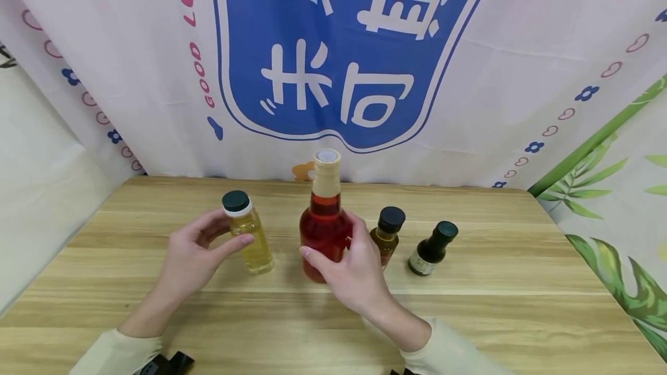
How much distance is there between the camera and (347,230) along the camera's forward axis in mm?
346

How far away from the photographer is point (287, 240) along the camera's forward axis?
497 millimetres

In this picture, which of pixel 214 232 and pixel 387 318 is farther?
pixel 214 232

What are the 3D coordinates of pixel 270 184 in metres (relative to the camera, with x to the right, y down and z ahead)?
(-0.176, -0.011, 0.624)

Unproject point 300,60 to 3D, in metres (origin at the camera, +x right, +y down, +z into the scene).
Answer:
(-0.066, -0.231, 0.406)

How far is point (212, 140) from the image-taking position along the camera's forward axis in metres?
0.524

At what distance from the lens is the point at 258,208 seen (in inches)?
21.87

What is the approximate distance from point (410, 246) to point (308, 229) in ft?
0.860

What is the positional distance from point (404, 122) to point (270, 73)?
0.268 m

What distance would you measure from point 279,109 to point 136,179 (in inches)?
16.53

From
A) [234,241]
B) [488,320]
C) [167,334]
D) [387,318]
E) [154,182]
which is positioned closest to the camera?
[387,318]

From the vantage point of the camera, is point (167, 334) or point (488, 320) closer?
point (167, 334)

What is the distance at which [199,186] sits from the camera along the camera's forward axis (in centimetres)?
59.6

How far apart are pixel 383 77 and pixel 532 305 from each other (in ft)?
1.636

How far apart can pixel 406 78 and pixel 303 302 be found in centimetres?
44.8

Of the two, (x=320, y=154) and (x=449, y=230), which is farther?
(x=449, y=230)

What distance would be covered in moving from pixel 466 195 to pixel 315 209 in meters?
0.473

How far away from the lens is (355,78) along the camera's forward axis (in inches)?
15.42

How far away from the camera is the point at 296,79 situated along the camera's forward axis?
1.365 ft

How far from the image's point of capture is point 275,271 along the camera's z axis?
0.446 meters

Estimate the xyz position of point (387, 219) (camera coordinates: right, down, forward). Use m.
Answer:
(0.061, 0.046, 0.329)

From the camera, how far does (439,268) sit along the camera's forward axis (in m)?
0.475

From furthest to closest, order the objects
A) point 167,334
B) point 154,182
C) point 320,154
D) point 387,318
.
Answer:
point 154,182, point 167,334, point 387,318, point 320,154
